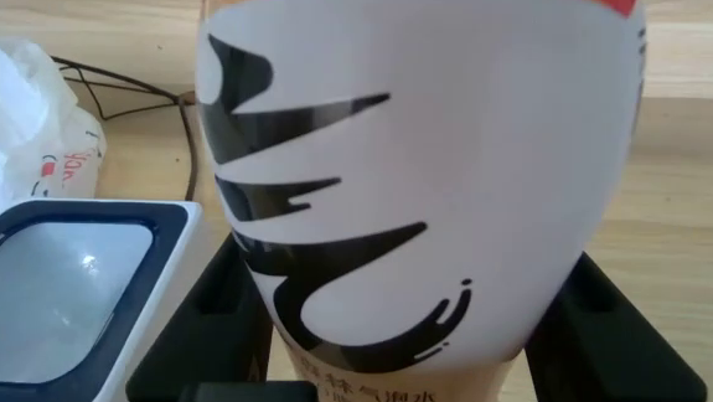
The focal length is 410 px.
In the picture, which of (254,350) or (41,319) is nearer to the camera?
(254,350)

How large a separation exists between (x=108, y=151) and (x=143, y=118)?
0.238 feet

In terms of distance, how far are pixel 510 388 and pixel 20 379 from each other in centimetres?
18.4

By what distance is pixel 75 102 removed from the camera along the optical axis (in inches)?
12.43

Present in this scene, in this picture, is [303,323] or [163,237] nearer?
[303,323]

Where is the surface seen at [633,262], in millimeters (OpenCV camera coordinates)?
(173, 38, 252)

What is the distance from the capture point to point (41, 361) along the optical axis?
127mm

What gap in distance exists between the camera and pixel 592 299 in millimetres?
84

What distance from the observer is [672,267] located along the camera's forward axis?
0.249 meters

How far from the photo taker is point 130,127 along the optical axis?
16.83 inches

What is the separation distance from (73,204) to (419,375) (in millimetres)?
175

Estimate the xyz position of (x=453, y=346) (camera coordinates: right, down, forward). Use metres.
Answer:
(0.017, 0.026, 0.072)

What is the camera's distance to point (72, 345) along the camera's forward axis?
13.1cm

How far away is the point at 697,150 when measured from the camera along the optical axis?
1.147 feet

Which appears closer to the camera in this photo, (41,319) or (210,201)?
(41,319)

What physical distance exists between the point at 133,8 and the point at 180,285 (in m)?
0.415

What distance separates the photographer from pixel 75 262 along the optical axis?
0.520 feet

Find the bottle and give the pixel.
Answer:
(419,196)
